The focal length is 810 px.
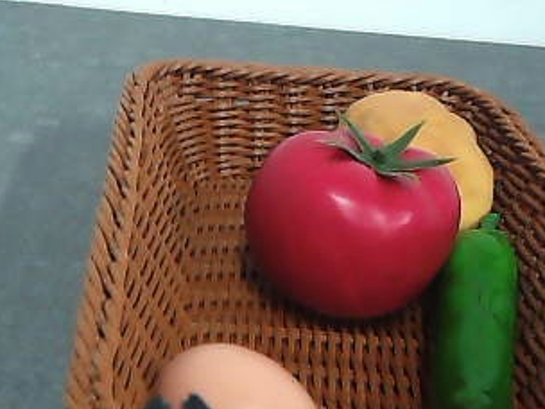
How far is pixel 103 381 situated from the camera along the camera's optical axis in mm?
213

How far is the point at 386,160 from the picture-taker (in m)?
0.32

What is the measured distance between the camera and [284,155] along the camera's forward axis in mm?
324

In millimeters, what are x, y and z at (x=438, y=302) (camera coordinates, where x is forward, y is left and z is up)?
(329, -64, -38)

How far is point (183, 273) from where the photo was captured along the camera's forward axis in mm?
353

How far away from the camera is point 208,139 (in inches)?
17.17

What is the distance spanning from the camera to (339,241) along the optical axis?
30.3cm

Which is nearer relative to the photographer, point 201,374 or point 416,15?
point 201,374

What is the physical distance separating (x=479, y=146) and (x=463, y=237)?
6.3 centimetres

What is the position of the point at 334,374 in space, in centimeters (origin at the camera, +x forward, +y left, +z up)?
(31.1, -2.3, -6.4)

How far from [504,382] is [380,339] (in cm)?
5.9

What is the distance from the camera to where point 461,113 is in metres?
0.43

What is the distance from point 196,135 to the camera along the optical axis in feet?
1.42

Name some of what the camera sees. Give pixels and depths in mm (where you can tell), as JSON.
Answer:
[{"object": "brown wicker basket", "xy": [128, 244], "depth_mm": 278}, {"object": "glossy red tomato", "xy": [354, 225], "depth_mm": 301}, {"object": "orange fruit", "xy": [441, 144]}, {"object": "egg", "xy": [244, 400], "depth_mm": 237}, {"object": "green vegetable", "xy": [475, 332], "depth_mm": 304}]

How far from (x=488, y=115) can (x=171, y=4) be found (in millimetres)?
357

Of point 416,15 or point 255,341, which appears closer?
point 255,341

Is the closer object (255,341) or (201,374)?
(201,374)

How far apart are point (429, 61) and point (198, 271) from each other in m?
0.39
